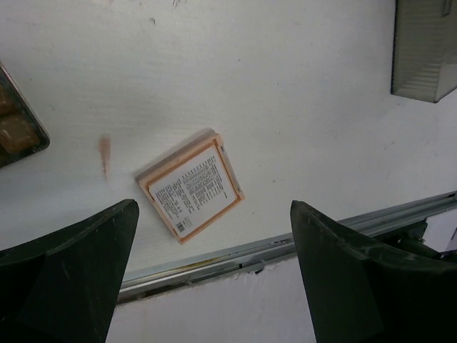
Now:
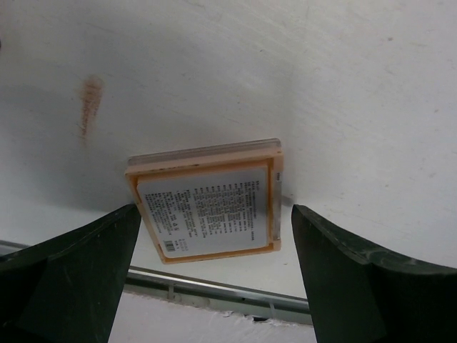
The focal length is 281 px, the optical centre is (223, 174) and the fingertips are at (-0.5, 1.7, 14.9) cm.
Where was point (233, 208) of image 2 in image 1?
[207, 180]
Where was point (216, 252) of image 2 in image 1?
[210, 218]
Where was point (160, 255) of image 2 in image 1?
[176, 238]
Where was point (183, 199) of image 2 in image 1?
[177, 186]
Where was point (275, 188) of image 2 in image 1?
[224, 156]
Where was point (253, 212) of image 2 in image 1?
[219, 177]
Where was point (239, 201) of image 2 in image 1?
[208, 173]
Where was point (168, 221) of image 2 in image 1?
[174, 207]
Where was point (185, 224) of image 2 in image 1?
[184, 205]
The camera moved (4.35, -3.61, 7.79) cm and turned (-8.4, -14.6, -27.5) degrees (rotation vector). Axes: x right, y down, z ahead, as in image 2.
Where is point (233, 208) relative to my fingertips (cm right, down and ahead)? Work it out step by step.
Same point in image 1: (207, 180)
Lens distortion: small
With the camera's turn undone = (207, 180) rotated by (8.4, 14.6, 27.5) degrees = (286, 149)
Disparity in y = 149 − 208 = -59 px
Pixels from centre = 149 − 174 = -25 px
Depth = (focal length × move down − pixels from centre × move ahead) / disparity = (281 × (-3.61) − (-25) × 7.79) / (-59) = (-1014.41 − (-194.75)) / (-59) = -819.66 / (-59) = 13.9 cm
Right of the camera = (x − centre x) × depth / focal length = (233 − 223) × 13.9 / 281 = 0.5 cm
Down from the camera = (y − centre y) × depth / focal length = (208 − 174) × 13.9 / 281 = 1.7 cm
Offset = (right, down, depth) − fingertips = (0.5, 1.7, 13.9) − (-0.5, 1.7, 14.9) = (1.0, 0.0, -1.0) cm
Between the fingers? yes
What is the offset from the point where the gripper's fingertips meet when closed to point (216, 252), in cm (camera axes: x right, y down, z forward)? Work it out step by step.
Same point in image 1: (210, 218)
Lens distortion: small
With the camera's turn undone = (210, 218) rotated by (8.4, 14.6, 27.5) degrees = (270, 184)
Disparity in y = 184 − 252 = -68 px
Pixels from centre = 184 − 174 = 10 px
Depth = (focal length × move down − pixels from centre × move ahead) / disparity = (281 × (-3.61) − 10 × 7.79) / (-68) = (-1014.41 − 77.9) / (-68) = -1092.31 / (-68) = 16.1 cm
Right of the camera = (x − centre x) × depth / focal length = (216 − 223) × 16.1 / 281 = -0.4 cm
Down from the camera = (y − centre y) × depth / focal length = (252 − 174) × 16.1 / 281 = 4.5 cm
Offset = (right, down, depth) − fingertips = (-0.4, 4.5, 16.1) − (-0.5, 1.7, 14.9) = (0.1, 2.8, 1.2) cm
Between the fingers? no
